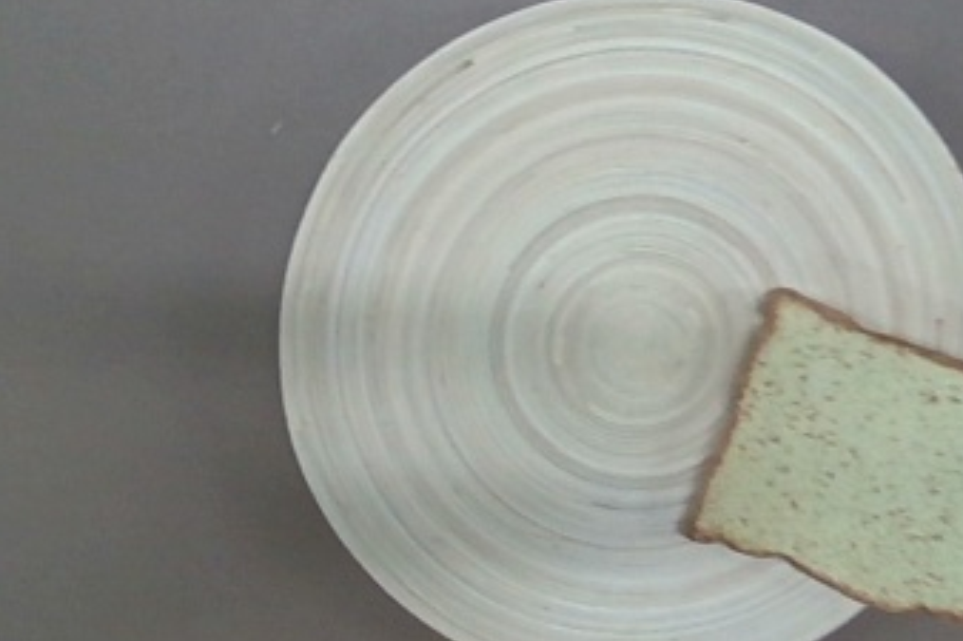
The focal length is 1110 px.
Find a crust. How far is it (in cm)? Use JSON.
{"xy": [779, 297], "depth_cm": 47.4}
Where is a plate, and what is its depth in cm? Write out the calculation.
Position in the image: (551, 226)
Endpoints: (456, 638), (793, 21)
Span in the image = sqrt((793 - 456)^2 + (638 - 21)^2) = 703 px
Physical span: about 30.2 cm
Depth = focal length * physical span / span in the image = 1110 * 30.2 / 703 = 47.7 cm
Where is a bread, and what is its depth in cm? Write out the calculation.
Position in the image: (881, 465)
Endpoints: (845, 592), (935, 355)
Span in the image = sqrt((935 - 845)^2 + (592 - 355)^2) = 254 px
Physical span: about 10.9 cm
Depth = focal length * physical span / span in the image = 1110 * 10.9 / 254 = 47.6 cm
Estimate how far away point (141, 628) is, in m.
0.524
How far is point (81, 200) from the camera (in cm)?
48.1
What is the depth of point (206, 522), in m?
0.516
